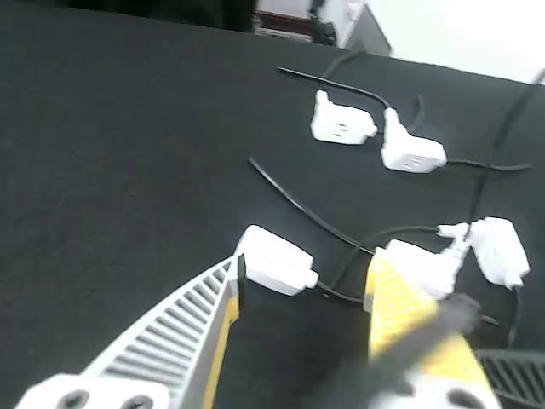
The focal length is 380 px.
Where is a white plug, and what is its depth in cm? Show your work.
Pixel: (337, 123)
Endpoints: (314, 114), (373, 124)
Apparent size = √((373 - 314)² + (124 - 114)²) = 60 px
Actual size ≈ 6.3 cm
Depth = focal length · actual size / apparent size = 380 · 6.3 / 60 = 39.9 cm
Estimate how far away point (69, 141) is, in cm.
35.2
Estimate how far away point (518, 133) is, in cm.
48.3
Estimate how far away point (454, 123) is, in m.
0.47
